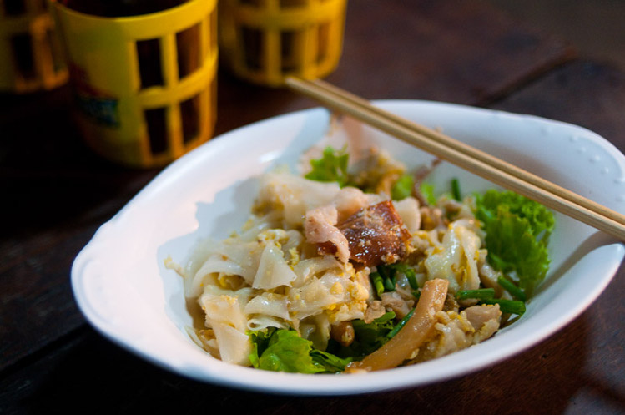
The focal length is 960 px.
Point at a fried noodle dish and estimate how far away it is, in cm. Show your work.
Position in the image: (365, 270)
Endpoints: (188, 294), (545, 244)
Apparent size = √((545 - 188)² + (294 - 244)²) = 360 px
Physical size ≈ 15.0 cm
Distance = focal length × physical size / apparent size = 960 × 15.0 / 360 = 40.0 cm
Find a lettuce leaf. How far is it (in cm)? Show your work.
Position in the image: (290, 353)
Endpoints: (252, 344), (345, 366)
Apparent size = √((345 - 252)² + (366 - 344)²) = 96 px
Physical size ≈ 3.7 cm
Distance = focal length × physical size / apparent size = 960 × 3.7 / 96 = 37.0 cm
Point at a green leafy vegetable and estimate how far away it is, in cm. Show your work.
Position in the image: (516, 235)
Endpoints: (494, 189), (537, 282)
Apparent size = √((537 - 494)² + (282 - 189)²) = 102 px
Physical size ≈ 4.5 cm
Distance = focal length × physical size / apparent size = 960 × 4.5 / 102 = 42.4 cm
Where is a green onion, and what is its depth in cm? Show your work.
Position in the image: (506, 305)
Endpoints: (480, 301), (524, 309)
Apparent size = √((524 - 480)² + (309 - 301)²) = 45 px
Physical size ≈ 1.8 cm
Distance = focal length × physical size / apparent size = 960 × 1.8 / 45 = 38.4 cm
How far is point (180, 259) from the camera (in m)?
0.412
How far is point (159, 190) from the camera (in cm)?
41.4
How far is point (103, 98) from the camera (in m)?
0.474
